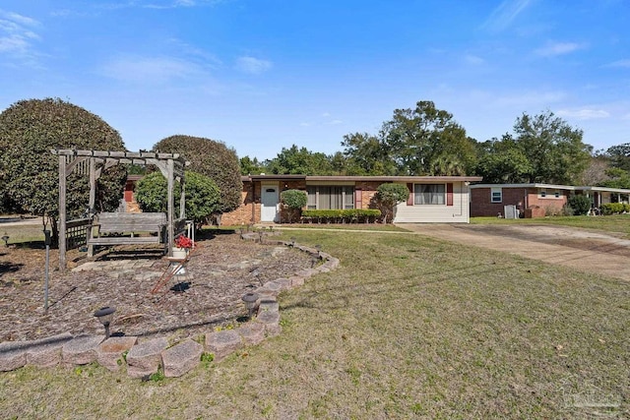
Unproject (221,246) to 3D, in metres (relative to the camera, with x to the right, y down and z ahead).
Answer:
(-2.38, 0.93, 7.98)

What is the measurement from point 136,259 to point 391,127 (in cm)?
3097

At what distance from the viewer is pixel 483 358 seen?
8.16 feet

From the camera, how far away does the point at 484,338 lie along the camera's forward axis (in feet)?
9.32

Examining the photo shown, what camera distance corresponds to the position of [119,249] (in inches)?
294

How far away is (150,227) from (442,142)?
31.0 meters

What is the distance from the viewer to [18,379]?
7.14 ft

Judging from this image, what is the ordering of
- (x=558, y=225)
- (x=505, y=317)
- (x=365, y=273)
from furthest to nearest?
1. (x=558, y=225)
2. (x=365, y=273)
3. (x=505, y=317)

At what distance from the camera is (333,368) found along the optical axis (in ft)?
7.73

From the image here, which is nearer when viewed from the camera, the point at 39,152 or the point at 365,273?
the point at 365,273

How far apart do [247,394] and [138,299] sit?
8.31ft

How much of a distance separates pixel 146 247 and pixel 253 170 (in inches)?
821

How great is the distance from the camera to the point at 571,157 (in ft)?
102

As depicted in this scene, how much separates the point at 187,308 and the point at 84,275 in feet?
8.86

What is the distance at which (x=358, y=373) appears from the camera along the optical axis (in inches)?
90.0

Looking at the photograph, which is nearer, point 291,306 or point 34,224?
point 291,306

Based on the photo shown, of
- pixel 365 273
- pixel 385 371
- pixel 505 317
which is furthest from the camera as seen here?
pixel 365 273

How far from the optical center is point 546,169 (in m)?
31.6

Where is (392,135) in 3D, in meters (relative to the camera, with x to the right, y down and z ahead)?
(8.19, -7.93, 33.00)

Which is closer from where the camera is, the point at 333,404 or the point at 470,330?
the point at 333,404

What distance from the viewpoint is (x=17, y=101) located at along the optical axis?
7.16m

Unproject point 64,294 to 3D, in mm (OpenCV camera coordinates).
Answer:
(-3251, 1099, 4039)

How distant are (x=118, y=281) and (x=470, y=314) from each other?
483 cm
